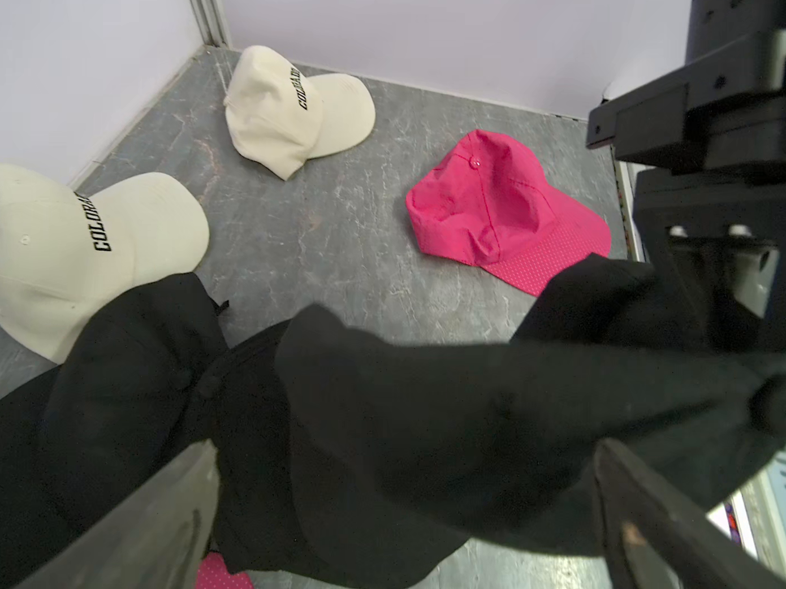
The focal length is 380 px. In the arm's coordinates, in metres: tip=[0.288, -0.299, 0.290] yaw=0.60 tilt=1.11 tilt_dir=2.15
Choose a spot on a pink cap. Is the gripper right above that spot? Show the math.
Pink cap: at (492, 218)
Going straight down, the gripper lands at: (384, 524)
Offset right in the picture ≈ 0.132 m
Offset up in the picture ≈ 0.302 m
Picture right, in the arm's axes = (cos(yaw), sin(yaw)) = (cos(0.60), sin(0.60)) = (0.825, 0.565)
Picture up, in the arm's axes = (-sin(yaw), cos(yaw)) = (-0.565, 0.825)
Move = offset right × picture right + offset up × picture up = 0.132 × (0.825, 0.565) + 0.302 × (-0.565, 0.825) = (-0.062, 0.324) m
Goal = tip + move = (0.288, -0.299) + (-0.062, 0.324) = (0.226, 0.025) m
Length of the move = √((-0.062)² + 0.324²) = 0.330 m
Lined up (within 0.02 m)? 0.330 ≥ 0.02, so no
